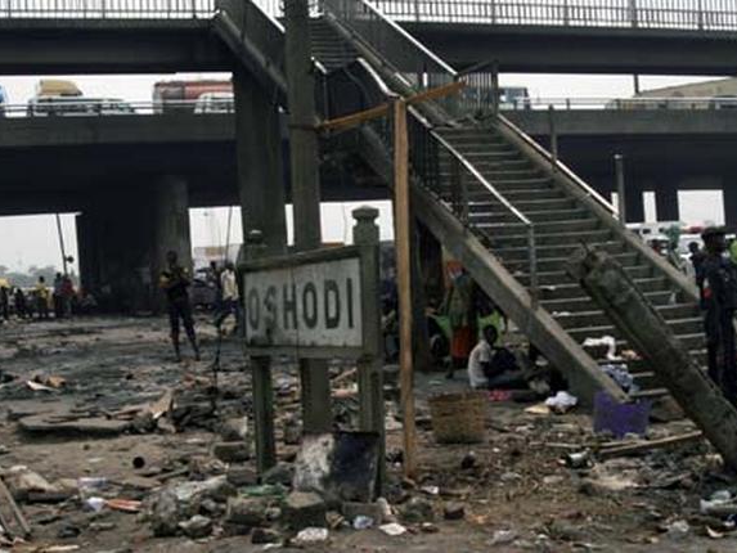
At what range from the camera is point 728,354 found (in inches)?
405

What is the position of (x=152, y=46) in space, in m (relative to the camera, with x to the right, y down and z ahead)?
(-6.27, -6.68, 32.55)

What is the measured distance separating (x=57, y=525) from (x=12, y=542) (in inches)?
20.5

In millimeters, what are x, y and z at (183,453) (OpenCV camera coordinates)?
(-1678, 1605, 10145)

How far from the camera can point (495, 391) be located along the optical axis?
13185 mm

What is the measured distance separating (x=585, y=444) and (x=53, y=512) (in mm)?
4221

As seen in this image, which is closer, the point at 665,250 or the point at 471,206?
the point at 471,206

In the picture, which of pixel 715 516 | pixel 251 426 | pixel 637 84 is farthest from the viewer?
pixel 637 84

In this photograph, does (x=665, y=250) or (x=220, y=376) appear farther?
(x=665, y=250)

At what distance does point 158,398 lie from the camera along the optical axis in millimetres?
14353

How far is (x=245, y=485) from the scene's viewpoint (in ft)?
25.8

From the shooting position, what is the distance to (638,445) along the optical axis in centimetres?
857

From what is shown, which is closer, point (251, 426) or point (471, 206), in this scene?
point (251, 426)

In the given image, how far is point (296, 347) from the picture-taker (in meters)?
7.46

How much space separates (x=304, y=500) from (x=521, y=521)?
1.34 m

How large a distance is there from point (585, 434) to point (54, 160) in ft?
117

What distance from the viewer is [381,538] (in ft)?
20.6

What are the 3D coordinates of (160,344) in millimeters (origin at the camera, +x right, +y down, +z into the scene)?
(-4723, 1533, 25407)

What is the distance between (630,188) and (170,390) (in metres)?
53.6

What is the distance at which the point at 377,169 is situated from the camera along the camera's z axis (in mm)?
16606

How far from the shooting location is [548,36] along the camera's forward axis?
36.1 m

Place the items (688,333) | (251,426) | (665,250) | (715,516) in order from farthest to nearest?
(665,250)
(688,333)
(251,426)
(715,516)

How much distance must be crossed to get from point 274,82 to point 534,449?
15852 millimetres
